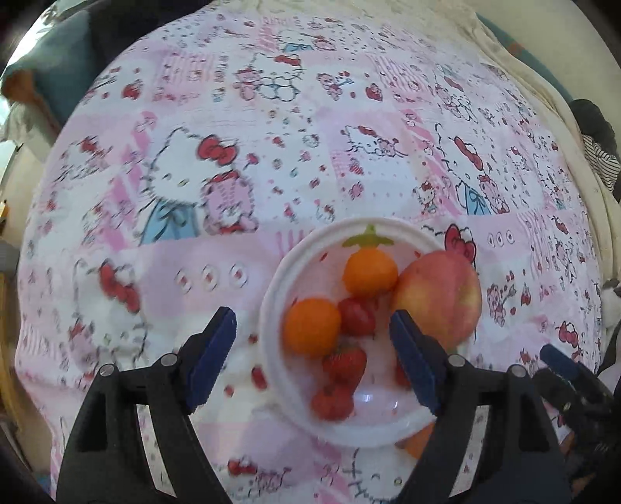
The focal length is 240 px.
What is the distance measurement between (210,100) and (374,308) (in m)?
0.284

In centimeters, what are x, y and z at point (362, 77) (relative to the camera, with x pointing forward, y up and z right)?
(28.3, 25.5, 7.5)

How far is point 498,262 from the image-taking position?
0.723 ft

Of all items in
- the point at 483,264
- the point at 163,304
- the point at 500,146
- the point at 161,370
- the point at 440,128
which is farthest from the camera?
the point at 500,146

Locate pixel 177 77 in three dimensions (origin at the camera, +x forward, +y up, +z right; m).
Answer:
(0.214, 0.224, -0.176)

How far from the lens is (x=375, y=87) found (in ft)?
0.921

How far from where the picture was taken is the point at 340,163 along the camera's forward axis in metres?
0.224

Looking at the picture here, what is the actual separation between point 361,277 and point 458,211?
145 mm

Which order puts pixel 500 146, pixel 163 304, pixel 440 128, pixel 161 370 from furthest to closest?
1. pixel 500 146
2. pixel 440 128
3. pixel 163 304
4. pixel 161 370

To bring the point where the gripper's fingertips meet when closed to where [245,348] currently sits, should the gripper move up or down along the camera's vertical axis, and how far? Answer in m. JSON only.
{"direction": "down", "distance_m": 0.041}

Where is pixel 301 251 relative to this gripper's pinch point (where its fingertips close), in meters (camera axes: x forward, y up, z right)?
(0.052, 0.033, -0.008)

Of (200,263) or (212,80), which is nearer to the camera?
(200,263)

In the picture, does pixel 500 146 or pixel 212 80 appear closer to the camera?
pixel 212 80

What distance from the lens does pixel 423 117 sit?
0.880ft

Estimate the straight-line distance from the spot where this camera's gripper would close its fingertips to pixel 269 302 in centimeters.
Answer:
4.6

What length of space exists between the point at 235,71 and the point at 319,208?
236mm

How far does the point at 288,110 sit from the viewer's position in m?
0.239

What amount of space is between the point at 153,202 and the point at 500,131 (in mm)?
553

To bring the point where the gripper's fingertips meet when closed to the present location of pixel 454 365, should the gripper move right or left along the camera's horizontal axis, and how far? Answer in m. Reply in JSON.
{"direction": "right", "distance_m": 0.051}

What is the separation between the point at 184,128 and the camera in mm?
205

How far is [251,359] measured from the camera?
0.540 feet

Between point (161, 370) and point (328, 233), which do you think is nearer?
point (161, 370)

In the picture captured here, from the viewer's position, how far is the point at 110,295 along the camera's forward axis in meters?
0.139

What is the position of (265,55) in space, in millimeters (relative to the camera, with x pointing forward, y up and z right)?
(274, 299, -71)

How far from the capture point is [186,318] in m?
0.163

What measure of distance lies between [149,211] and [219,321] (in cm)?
13.3

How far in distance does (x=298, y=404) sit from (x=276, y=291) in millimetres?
87
